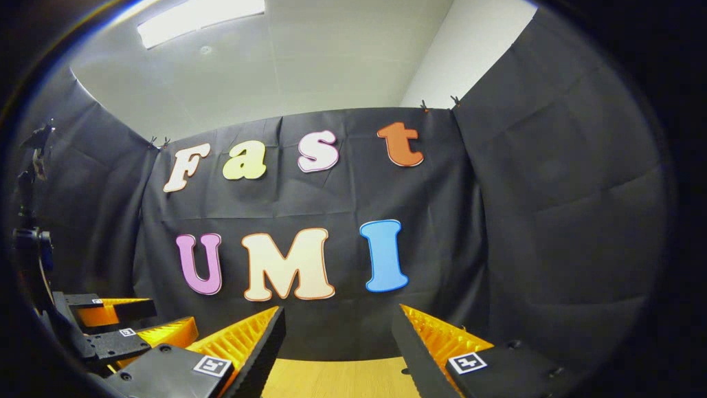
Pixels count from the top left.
Q: i need the depth for point column 229, row 152
(A) 22.2 inches
(B) 39.7 inches
(C) 70.7 inches
A: (B) 39.7 inches
Q: i need the depth for point column 207, row 89
(A) 102.5 inches
(B) 68.6 inches
(C) 30.8 inches
(D) 46.0 inches
A: (B) 68.6 inches
Q: i need the depth for point column 405, row 293
(A) 15.9 inches
(B) 59.3 inches
(C) 30.7 inches
A: (C) 30.7 inches
Q: i need the depth for point column 180, row 100
(A) 67.9 inches
(B) 109.8 inches
A: (A) 67.9 inches
Q: i need the depth for point column 343, row 343
(A) 42.1 inches
(B) 27.4 inches
(C) 64.5 inches
A: (B) 27.4 inches
Q: i need the depth for point column 211, row 197
(A) 24.2 inches
(B) 16.6 inches
(C) 35.2 inches
A: (C) 35.2 inches
Q: How far is point column 180, row 100 away from point column 405, row 293?
(A) 119.3 inches
(B) 249.7 inches
A: (A) 119.3 inches
